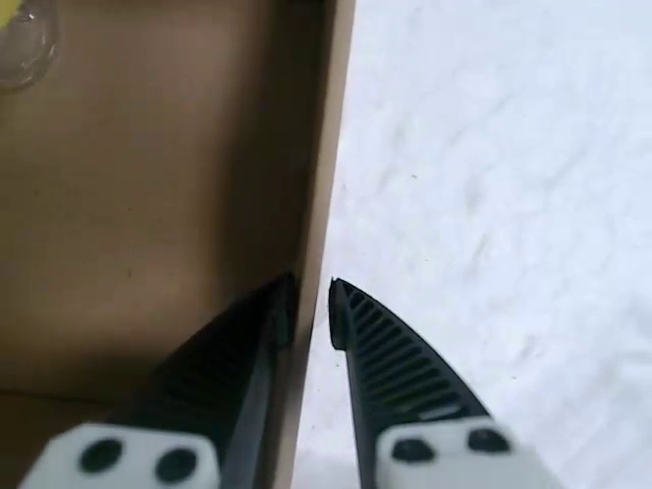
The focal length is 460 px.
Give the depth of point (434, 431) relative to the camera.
8.1 centimeters.
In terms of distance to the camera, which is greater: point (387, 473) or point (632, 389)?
Point (632, 389).
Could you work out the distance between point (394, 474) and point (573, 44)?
17.0 centimeters.
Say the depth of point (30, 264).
16.0 centimeters.
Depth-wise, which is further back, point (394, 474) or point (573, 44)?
Point (573, 44).
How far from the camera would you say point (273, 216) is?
16.5 centimeters.
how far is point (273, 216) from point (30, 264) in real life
8.6 centimeters.
